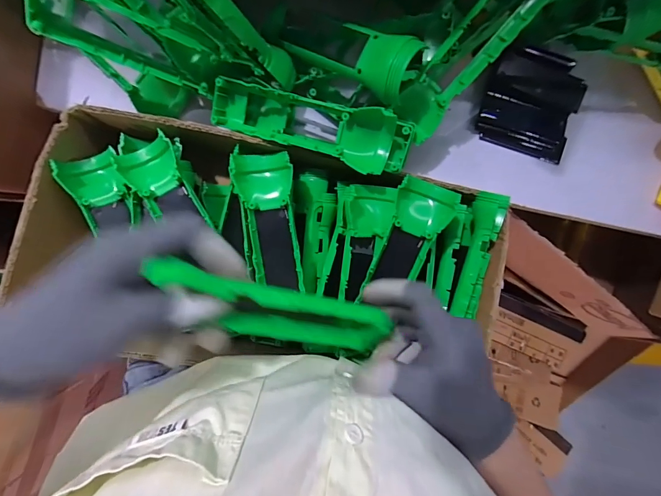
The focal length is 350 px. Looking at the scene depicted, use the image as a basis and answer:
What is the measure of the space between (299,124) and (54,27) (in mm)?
202

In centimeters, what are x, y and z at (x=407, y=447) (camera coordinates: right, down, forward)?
(4.7, 12.1, 20.9)

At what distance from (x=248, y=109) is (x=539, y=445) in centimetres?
75.9

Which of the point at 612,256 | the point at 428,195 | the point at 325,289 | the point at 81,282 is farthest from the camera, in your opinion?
the point at 612,256

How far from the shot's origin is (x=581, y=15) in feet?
1.073

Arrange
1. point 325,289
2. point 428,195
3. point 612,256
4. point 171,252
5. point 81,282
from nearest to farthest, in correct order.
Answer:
point 81,282
point 171,252
point 428,195
point 325,289
point 612,256

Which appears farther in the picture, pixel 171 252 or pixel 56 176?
pixel 56 176

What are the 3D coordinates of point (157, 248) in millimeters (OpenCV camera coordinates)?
(-95, 1, 189)

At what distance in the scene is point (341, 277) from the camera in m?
0.318

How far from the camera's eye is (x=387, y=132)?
11.67 inches

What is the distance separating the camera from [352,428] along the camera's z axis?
0.204 meters

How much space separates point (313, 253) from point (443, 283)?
0.437 feet

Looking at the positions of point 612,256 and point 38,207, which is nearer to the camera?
point 38,207

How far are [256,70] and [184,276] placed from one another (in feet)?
0.669

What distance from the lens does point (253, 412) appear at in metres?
0.210

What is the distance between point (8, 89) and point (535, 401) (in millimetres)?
863

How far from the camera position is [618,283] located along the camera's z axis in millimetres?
540

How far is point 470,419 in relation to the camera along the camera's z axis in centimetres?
23.2

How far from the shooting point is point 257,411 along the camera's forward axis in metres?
0.212

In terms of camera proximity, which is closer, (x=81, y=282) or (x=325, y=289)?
(x=81, y=282)

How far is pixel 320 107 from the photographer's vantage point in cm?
29.3

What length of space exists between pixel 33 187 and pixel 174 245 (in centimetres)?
19.7

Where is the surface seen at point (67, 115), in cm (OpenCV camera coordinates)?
(-22.9, -11.5, 30.0)
